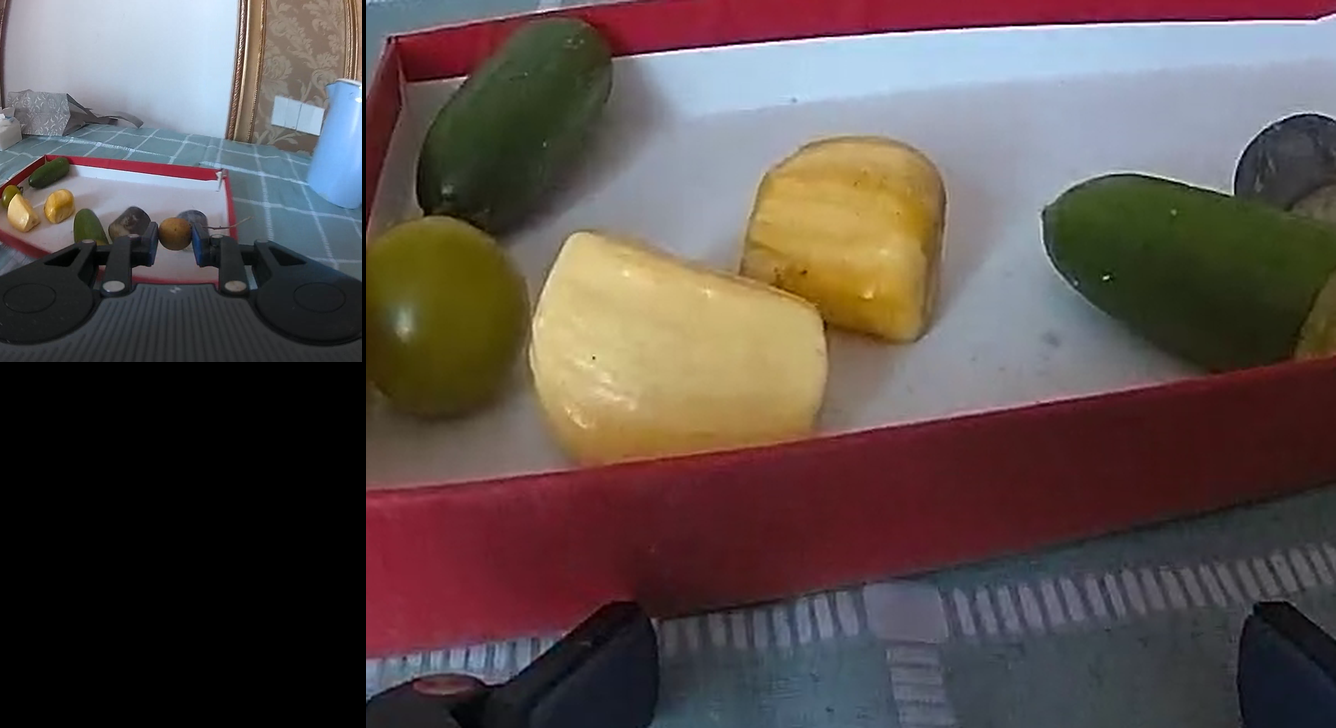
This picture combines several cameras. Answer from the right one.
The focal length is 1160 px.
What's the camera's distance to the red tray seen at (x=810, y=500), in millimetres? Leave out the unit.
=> 157
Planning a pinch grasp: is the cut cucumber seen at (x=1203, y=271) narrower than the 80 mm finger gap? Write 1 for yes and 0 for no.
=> 1
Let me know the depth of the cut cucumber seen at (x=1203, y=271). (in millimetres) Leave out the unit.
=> 211
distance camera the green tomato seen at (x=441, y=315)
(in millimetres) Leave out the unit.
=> 186
